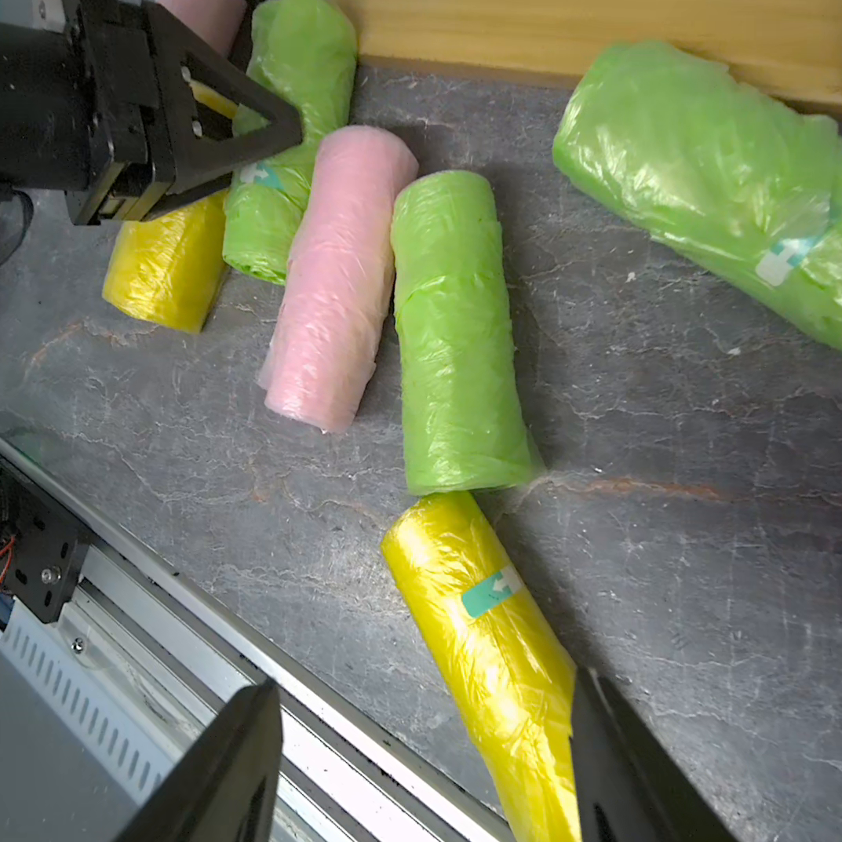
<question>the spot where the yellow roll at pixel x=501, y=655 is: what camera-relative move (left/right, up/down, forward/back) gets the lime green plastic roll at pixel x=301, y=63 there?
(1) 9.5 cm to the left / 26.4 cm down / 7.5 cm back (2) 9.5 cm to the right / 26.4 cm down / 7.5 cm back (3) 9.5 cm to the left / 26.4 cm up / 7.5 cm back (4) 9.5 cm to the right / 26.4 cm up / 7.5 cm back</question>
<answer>2</answer>
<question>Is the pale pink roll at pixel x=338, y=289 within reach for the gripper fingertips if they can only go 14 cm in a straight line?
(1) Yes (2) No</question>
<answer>2</answer>
